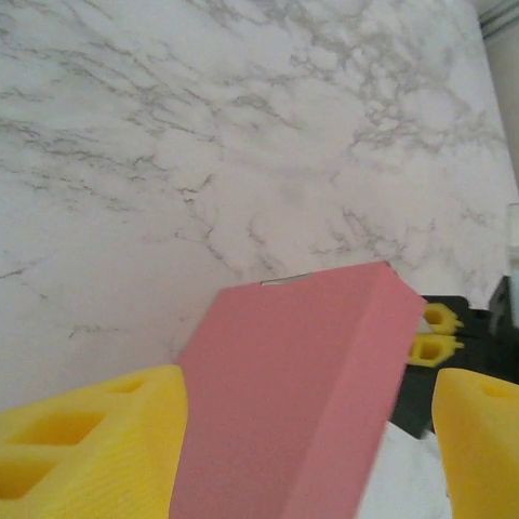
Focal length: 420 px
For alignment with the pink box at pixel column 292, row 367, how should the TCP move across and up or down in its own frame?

left: 7 mm, then down: 44 mm

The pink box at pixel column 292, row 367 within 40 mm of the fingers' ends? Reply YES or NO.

NO

